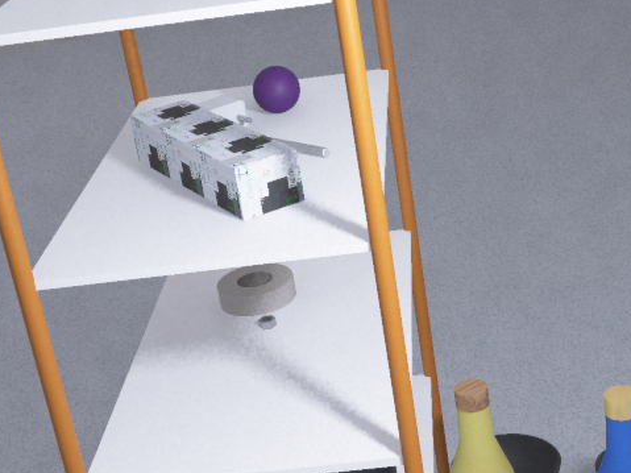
Query: What depth would a depth sensor at the camera report for the surface at (107,121)? Tell me briefly.
Result: That's 294 centimeters.
Query: Going by depth from the camera, is the ball near (275,90) the nearer one relative to the box near (219,158)? (yes/no)
Result: No.
Query: Need depth of the surface at (235,303) from the camera. Tell me briefly.
Result: The depth is 112 centimeters.
Query: Nearer to camera: the surface at (540,445), or the surface at (422,244)? Tell me briefly.
Result: The surface at (540,445) is closer to the camera.
Query: The surface at (262,245): more than 200 centimeters from the lens or not? (yes/no)
Result: No.
Query: How far is it from the ball near (275,90) over to the box near (219,158)? Tell me briefly.
Result: I'd say 20 centimeters.
Query: how far away is the surface at (262,245) from the surface at (501,471)
Tell me briefly.
Result: Roughly 42 centimeters.
